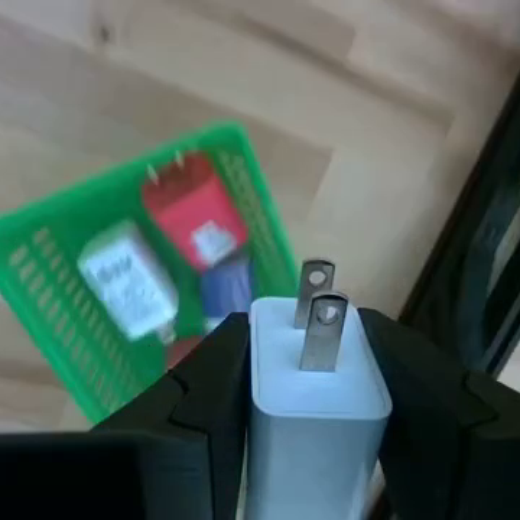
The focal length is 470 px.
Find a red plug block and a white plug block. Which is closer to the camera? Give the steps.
Red plug block: at (187, 200), depth ≈ 19.8 cm
White plug block: at (321, 410), depth ≈ 7.7 cm
Comparison: 7.7 < 19.8
Closer: white plug block
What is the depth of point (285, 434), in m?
0.076
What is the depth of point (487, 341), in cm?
28.3
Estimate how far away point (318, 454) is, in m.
0.078
